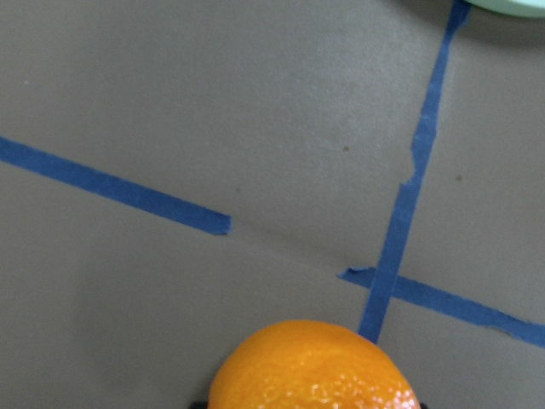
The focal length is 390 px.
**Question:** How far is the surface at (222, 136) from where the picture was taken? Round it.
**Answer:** ~7 in

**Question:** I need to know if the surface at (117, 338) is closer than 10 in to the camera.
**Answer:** yep

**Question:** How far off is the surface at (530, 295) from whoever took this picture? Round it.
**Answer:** ~7 in

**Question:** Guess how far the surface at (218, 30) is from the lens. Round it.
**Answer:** ~7 in

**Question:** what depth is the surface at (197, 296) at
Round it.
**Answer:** ~6 in

